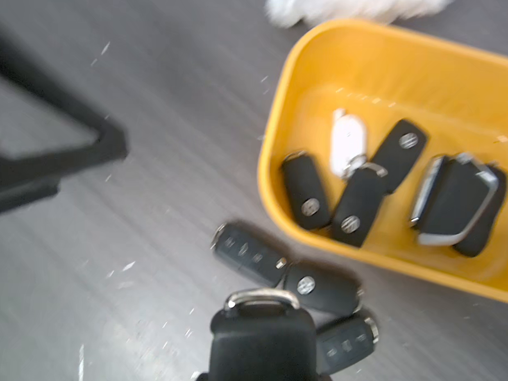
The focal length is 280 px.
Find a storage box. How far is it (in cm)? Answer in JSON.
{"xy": [443, 73], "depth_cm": 22.1}
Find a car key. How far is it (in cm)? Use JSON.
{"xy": [260, 365], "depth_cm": 7.7}
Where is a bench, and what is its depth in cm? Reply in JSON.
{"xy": [61, 323], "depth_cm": 24.8}
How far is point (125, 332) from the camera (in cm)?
24.7
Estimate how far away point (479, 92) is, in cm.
22.6
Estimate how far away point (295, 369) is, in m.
0.078
